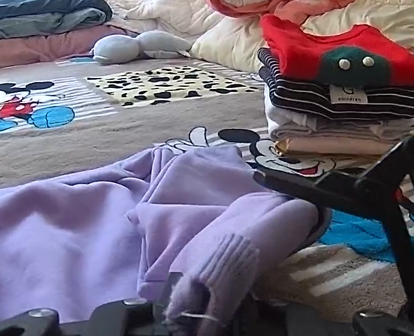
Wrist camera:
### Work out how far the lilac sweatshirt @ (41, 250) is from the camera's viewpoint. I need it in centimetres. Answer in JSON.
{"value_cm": 31.4}

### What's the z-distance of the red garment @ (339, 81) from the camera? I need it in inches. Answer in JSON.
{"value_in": 19.9}

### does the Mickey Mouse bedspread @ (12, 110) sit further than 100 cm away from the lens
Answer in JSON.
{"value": false}

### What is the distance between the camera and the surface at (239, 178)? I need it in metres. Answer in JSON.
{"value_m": 0.431}

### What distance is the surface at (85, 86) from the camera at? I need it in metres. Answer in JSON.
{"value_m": 0.848}

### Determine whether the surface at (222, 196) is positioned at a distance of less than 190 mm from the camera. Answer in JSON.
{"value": false}

